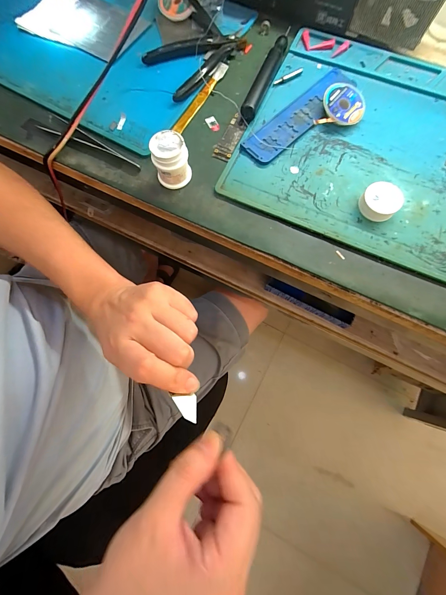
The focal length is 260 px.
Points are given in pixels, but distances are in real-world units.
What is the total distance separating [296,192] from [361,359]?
0.828m

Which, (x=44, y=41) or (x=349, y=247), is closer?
(x=349, y=247)

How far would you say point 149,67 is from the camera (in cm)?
30.0

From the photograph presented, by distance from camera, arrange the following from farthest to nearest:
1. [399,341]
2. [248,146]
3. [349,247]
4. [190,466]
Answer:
[399,341], [248,146], [349,247], [190,466]

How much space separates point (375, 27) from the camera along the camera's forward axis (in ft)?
0.945

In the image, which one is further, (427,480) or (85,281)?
(427,480)

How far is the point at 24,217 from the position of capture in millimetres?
252

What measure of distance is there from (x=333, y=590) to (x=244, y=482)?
3.415 ft

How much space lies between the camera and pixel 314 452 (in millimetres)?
868

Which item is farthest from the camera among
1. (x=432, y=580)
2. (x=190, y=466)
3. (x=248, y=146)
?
(x=432, y=580)

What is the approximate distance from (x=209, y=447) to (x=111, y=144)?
0.305 meters

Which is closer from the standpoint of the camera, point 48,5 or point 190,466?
point 190,466

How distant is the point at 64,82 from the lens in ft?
0.991

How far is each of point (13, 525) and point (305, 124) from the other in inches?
18.62

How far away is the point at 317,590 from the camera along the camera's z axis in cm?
79.1

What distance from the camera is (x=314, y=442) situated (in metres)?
0.875

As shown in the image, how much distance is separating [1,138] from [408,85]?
45.5 centimetres

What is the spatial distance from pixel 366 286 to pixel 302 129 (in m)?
0.176

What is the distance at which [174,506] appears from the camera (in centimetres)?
15.6

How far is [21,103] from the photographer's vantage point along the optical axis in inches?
11.71

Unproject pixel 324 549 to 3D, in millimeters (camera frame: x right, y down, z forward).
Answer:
(318, 792, 810)

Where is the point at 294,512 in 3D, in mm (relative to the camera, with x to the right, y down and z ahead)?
(234, 700, 837)

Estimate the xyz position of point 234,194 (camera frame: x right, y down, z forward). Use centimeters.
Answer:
(1.1, -10.4, 25.9)
